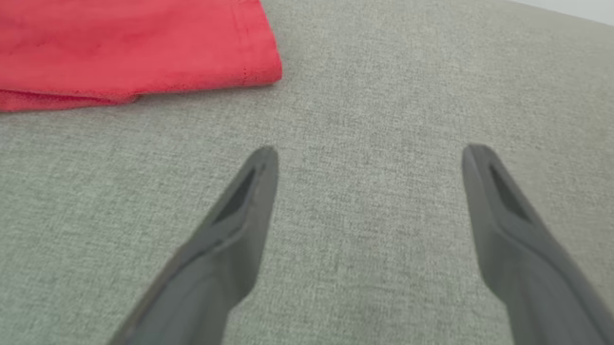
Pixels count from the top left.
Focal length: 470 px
[INFO] point column 518, row 139 to point column 607, row 140 straight line (inches): 2.3
[INFO] sensor-to-point column 219, row 34 distance (inches): 9.2
[INFO] point column 607, row 140 depth value (inches): 9.2
[INFO] range to point column 171, row 35 (inches): 9.1
[INFO] distance from point column 477, row 302 to point column 513, row 83 (inches): 6.0
[INFO] estimated depth of point column 513, row 83 (inches): 10.3
[INFO] point column 518, row 139 camera range (inches): 8.8
[INFO] point column 355, row 39 vs point column 477, row 302 depth delta (inches): 4.4
